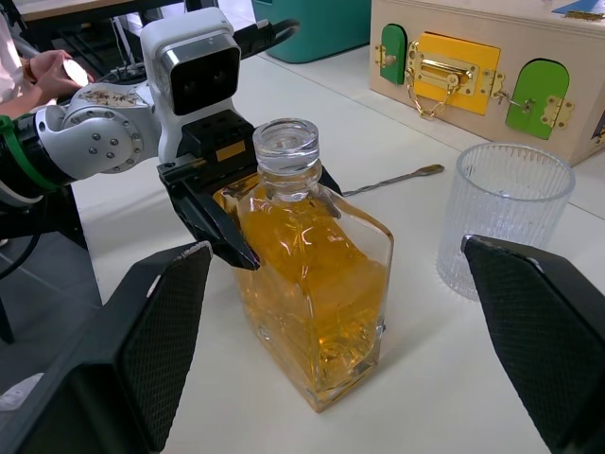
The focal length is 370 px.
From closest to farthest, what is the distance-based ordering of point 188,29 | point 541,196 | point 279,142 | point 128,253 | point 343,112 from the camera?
point 279,142, point 188,29, point 541,196, point 128,253, point 343,112

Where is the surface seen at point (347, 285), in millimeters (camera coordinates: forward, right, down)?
(164, 20, 28)

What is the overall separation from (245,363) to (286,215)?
0.426ft

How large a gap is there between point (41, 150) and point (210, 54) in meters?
0.155

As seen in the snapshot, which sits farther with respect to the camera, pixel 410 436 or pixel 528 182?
pixel 528 182

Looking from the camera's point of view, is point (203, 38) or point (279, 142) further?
point (203, 38)

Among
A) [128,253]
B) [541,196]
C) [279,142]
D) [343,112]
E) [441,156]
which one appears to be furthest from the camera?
[343,112]

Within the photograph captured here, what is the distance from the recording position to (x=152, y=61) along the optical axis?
192 mm

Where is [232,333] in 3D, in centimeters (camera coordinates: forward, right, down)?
(26.1, -4.9, 7.8)

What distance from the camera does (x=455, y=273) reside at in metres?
0.270

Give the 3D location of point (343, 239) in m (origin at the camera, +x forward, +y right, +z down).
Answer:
(0.159, 0.018, 0.008)

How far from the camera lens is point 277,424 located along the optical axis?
8.42 inches

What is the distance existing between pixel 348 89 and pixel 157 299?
22.05 inches

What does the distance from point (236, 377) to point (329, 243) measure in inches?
5.17

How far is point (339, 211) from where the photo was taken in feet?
0.534

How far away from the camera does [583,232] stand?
0.308 metres

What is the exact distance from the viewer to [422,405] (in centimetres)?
21.5

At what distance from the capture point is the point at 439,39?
424mm

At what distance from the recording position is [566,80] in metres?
0.333

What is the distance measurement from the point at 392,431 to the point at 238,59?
0.224m

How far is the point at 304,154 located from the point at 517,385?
106mm

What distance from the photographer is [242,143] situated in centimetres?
22.8

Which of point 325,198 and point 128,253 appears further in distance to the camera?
point 128,253
